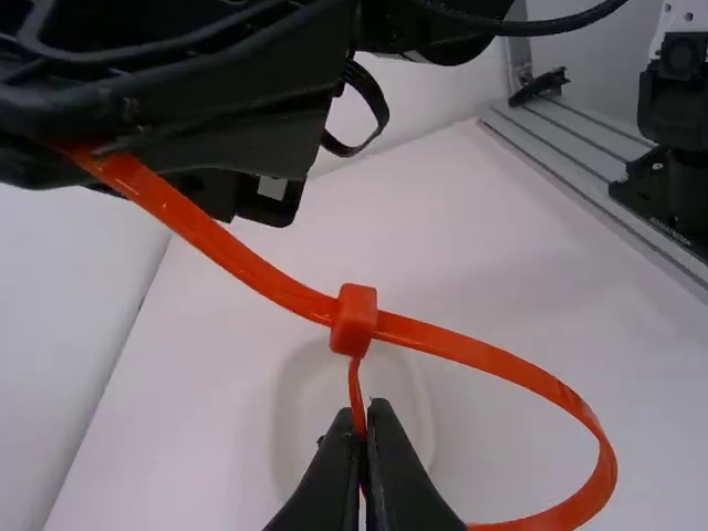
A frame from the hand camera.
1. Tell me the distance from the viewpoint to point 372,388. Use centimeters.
approximately 42.1 cm
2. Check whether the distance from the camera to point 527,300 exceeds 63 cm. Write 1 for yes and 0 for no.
0
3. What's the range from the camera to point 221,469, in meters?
approximately 0.410 m
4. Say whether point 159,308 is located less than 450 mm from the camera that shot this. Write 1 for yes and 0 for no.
0
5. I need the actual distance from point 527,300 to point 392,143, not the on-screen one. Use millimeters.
approximately 533 mm
